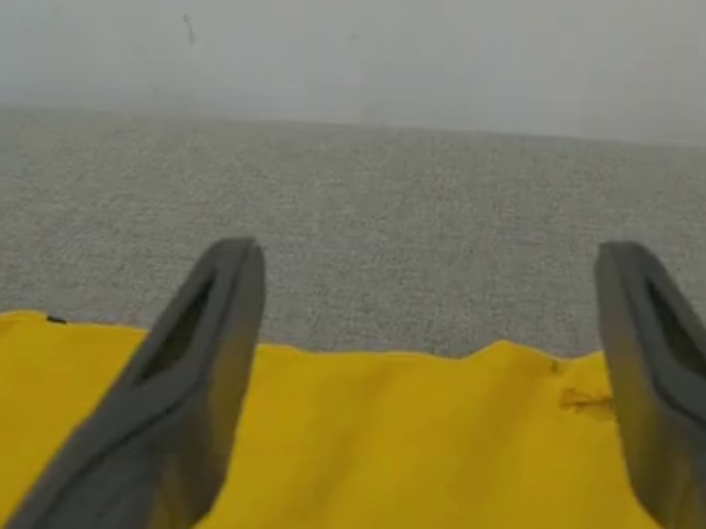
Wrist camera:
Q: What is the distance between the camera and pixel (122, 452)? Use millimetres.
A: About 81 millimetres.
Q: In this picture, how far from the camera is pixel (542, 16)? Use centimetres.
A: About 49.3 centimetres.
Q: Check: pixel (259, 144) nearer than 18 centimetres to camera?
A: Nope.
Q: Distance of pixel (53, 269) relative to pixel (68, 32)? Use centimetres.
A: About 31.4 centimetres.
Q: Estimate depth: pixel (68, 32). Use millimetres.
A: About 578 millimetres.
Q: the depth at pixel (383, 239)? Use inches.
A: About 12.8 inches.
